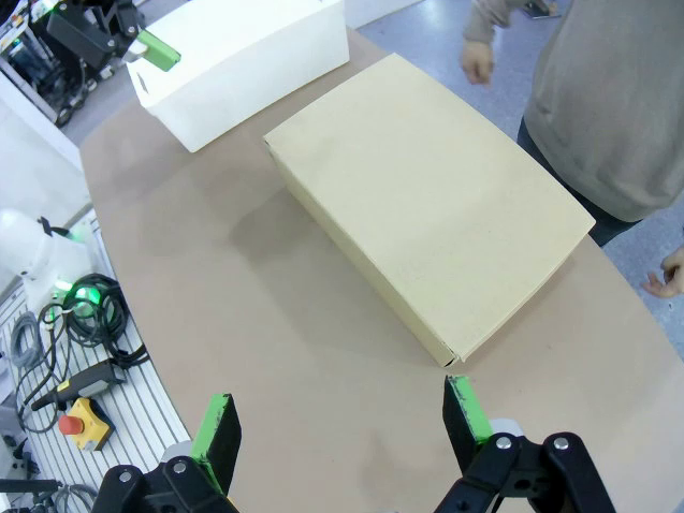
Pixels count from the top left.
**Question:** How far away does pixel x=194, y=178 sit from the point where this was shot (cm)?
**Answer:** Approx. 60.7cm.

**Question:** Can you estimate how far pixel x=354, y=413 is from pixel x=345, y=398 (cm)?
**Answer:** Approx. 2.2cm.

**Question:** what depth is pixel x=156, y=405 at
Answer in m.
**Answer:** Approx. 0.625m.

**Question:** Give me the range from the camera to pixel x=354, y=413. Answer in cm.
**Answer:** Approx. 44.2cm.

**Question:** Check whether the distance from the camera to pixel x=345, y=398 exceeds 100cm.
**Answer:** Nope.

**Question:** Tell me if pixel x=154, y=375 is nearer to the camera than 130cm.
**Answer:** Yep.

